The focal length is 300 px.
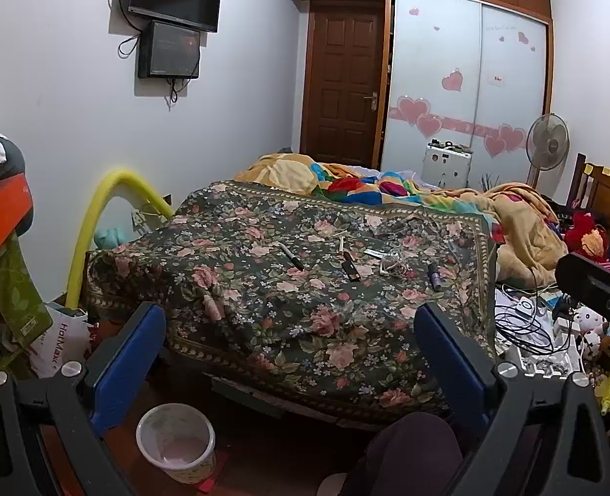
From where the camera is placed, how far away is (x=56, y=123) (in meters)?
0.778

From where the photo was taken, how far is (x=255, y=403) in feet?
2.644

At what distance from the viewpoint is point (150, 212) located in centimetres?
142.7

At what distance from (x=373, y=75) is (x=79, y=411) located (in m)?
3.237

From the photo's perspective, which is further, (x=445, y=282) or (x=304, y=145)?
(x=304, y=145)

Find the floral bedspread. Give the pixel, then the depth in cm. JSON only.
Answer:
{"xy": [289, 296], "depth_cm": 60.5}

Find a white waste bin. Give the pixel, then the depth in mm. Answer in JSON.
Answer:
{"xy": [176, 442], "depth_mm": 645}

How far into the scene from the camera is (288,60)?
260.4cm

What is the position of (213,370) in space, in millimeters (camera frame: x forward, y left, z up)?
(583, 189, -263)

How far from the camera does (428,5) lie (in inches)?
67.50

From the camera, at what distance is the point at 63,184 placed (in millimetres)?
896

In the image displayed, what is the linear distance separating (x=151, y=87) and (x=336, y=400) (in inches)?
59.06

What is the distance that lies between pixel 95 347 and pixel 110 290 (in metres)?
0.469

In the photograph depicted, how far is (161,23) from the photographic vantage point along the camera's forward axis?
3.258 ft

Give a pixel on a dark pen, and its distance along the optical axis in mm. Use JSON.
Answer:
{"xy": [291, 256], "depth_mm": 745}

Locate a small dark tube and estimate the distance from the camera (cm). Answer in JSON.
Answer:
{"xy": [434, 277], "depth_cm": 67.5}

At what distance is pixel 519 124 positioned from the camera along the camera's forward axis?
6.298ft

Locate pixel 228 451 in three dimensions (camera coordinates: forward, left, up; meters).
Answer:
(0.681, 0.201, -0.570)

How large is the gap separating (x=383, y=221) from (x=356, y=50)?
8.420ft

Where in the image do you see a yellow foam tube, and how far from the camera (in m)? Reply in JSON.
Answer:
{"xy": [87, 223], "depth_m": 1.032}

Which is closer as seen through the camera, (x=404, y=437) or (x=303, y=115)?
(x=404, y=437)

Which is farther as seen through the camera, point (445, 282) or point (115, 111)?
point (115, 111)
